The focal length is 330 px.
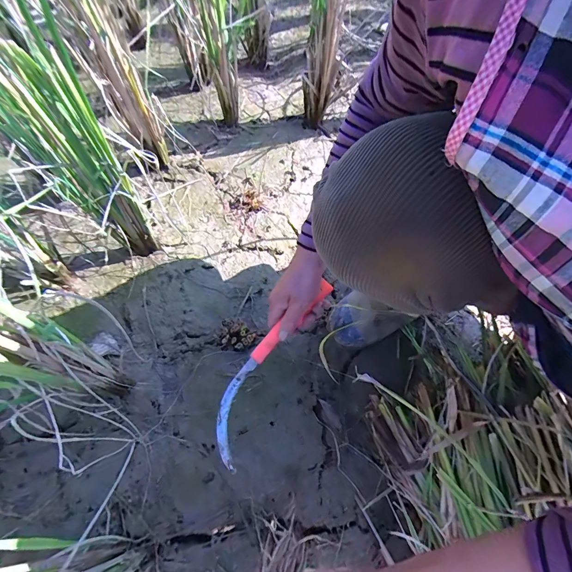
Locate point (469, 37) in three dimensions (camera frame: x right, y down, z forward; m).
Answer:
(0.091, -0.124, 0.164)

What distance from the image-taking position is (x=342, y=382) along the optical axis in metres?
0.56

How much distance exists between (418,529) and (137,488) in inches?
16.43

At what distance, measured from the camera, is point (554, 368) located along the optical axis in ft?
0.99

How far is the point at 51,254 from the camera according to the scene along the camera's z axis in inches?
24.29

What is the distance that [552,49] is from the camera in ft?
0.43

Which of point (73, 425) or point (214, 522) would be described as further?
point (73, 425)

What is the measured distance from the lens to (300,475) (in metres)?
0.50

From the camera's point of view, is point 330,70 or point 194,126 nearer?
point 330,70

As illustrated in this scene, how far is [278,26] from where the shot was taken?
1126 mm

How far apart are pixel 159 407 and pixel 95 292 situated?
276 mm

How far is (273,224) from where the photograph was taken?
72.8 cm

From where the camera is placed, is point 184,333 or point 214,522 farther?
point 184,333

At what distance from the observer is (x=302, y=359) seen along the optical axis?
58.6 cm

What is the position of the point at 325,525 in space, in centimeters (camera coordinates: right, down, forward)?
(5.7, 34.4, 47.3)

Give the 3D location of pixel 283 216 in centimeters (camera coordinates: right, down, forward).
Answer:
(-0.5, -15.6, 73.7)

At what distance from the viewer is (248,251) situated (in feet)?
2.28

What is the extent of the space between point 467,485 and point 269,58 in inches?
47.38

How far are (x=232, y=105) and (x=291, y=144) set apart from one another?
17.5cm

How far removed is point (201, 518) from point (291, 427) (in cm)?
17.9

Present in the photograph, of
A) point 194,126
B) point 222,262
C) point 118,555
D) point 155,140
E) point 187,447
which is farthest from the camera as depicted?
point 194,126

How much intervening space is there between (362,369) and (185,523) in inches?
13.94

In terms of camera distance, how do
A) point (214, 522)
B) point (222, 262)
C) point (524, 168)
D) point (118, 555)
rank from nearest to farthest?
point (524, 168) → point (118, 555) → point (214, 522) → point (222, 262)
